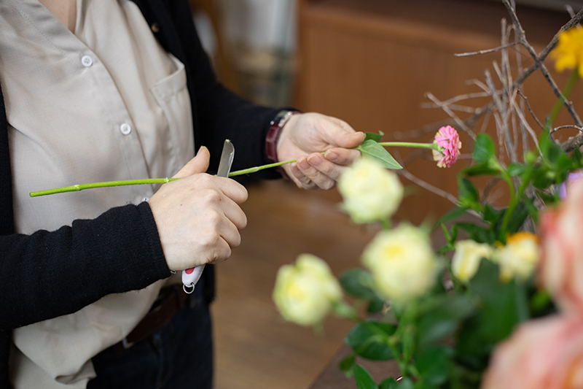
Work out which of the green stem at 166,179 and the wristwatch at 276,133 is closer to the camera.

The green stem is in front.

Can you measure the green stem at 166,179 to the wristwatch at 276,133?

That's roughly 17.6 centimetres.

